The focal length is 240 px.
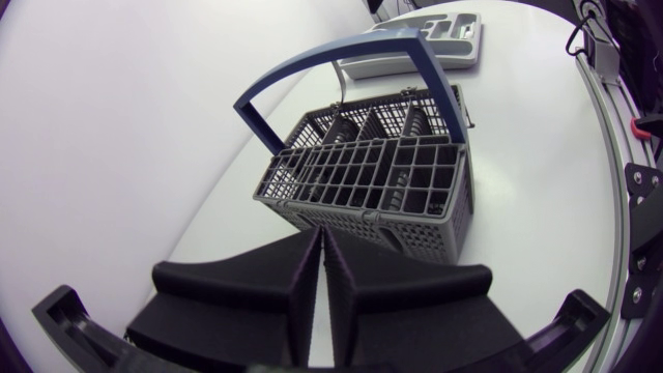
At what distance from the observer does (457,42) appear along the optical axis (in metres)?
0.39

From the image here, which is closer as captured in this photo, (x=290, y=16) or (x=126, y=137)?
(x=126, y=137)

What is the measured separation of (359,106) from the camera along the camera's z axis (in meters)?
0.28

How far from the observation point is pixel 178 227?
61.8cm

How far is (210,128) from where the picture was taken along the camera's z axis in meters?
0.67

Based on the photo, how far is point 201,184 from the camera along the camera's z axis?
66.6 centimetres

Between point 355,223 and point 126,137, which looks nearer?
point 355,223

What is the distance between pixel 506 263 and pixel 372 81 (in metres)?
0.49

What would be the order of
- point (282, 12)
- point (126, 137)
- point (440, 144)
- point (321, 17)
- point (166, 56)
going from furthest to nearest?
point (321, 17) → point (282, 12) → point (166, 56) → point (126, 137) → point (440, 144)

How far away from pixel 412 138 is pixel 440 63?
0.32m

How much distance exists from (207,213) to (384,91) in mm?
553

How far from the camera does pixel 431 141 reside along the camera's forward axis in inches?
6.89

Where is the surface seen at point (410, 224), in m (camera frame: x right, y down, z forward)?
(0.064, 0.039, 0.156)

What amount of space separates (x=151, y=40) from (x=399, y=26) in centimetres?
77.4

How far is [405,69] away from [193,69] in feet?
2.00

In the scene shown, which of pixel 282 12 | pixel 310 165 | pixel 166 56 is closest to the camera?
pixel 310 165

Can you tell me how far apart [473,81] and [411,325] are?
448 mm

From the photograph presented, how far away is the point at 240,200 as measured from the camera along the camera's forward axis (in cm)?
52.8

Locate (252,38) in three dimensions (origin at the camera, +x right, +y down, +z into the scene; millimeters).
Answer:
(-250, -469, 727)

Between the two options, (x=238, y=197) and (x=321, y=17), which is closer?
(x=238, y=197)

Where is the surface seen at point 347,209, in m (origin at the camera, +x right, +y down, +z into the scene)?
(0.020, 0.032, 0.181)

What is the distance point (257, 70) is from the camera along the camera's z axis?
760mm

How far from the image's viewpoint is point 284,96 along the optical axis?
0.85 metres
